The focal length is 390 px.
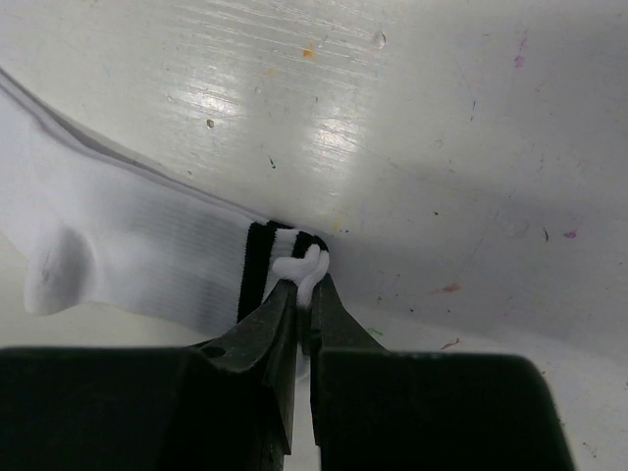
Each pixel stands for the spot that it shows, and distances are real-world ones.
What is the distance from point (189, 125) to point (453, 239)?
10.1 cm

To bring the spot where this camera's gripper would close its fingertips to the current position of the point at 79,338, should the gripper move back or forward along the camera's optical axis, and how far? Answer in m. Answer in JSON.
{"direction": "forward", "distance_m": 0.080}

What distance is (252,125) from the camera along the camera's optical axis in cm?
13.0

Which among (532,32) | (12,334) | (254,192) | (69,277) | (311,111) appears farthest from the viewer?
(12,334)

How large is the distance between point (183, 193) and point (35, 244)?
3.83 inches

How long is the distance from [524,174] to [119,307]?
189 millimetres

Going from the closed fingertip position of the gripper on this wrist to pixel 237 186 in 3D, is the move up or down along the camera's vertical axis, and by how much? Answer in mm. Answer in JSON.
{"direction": "up", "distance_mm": 36}

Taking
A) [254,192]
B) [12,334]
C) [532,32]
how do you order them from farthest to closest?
[12,334]
[254,192]
[532,32]

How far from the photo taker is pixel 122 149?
15.1cm

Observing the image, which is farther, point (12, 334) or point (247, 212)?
point (12, 334)

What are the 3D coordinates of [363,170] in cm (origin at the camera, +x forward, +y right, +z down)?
(12.7, 1.4, -2.1)

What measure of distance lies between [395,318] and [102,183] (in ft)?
0.43

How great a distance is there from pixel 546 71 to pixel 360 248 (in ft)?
0.26

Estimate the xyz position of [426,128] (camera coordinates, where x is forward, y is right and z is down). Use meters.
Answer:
(0.115, 0.031, -0.032)

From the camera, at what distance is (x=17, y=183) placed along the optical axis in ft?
0.57

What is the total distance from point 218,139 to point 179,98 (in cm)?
1.9

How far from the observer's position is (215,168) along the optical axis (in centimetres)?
14.3

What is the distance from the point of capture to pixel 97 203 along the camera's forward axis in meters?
0.16

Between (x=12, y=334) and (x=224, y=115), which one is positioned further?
(x=12, y=334)

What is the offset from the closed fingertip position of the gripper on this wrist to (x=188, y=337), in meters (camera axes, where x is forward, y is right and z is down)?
(0.039, -0.060, 0.032)

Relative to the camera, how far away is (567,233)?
118mm

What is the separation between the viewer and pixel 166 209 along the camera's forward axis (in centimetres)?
15.4

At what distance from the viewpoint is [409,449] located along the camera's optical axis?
0.03 metres

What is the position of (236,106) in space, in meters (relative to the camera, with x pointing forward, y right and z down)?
(0.129, -0.028, -0.042)

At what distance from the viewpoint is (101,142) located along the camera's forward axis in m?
0.15

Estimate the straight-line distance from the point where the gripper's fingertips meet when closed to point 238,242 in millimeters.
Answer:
31

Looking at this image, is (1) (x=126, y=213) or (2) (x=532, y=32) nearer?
(2) (x=532, y=32)
